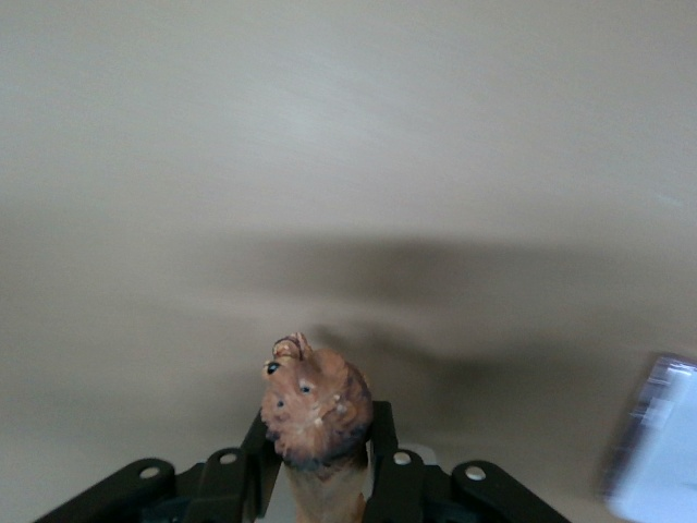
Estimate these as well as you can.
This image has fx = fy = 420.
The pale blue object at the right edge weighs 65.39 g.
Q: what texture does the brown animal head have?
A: It has a shaggy, fur-like texture.
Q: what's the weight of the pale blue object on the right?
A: It weighs 65.39 g.
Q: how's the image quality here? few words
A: Dim, soft and slightly blurry
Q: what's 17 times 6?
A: 17 times 6 is 102.
Q: how far away is the lion statue at column 315, row 408 from the camera in this shot
Measure in inches. No need to be exact. Answer in a sentence.
A: Along the camera's viewing axis, the lion statue at column 315, row 408 is 5in out.
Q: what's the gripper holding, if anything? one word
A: Figurine
